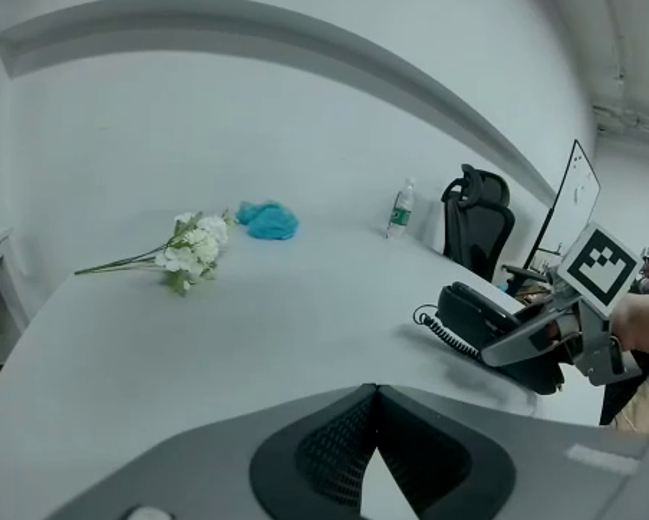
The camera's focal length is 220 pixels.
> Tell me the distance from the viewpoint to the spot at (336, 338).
~27.2 centimeters
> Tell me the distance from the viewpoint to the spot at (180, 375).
~19.1 centimeters
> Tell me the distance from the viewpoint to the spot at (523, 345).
~14.2 centimeters
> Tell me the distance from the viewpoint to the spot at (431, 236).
~132.3 centimeters
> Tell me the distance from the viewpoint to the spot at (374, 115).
~91.2 centimeters
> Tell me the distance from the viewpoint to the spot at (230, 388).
~18.8 centimeters
